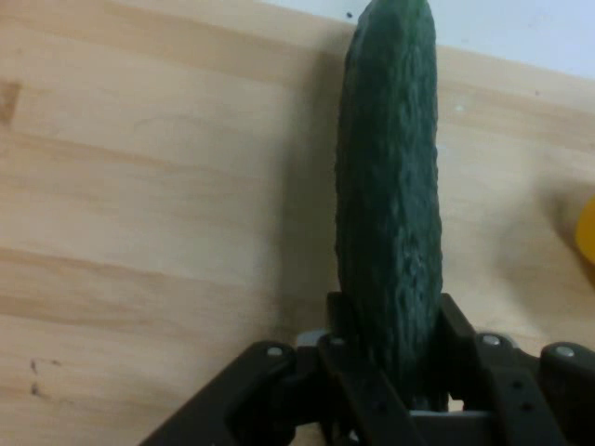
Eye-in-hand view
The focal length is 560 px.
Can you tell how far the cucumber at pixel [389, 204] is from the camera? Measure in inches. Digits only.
6.2

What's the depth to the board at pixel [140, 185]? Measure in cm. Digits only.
22.6

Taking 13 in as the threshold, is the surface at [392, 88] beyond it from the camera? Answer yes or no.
no

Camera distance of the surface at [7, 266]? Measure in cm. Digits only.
20.7

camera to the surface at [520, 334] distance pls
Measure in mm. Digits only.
240

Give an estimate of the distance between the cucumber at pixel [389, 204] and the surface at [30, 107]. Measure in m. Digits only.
0.155

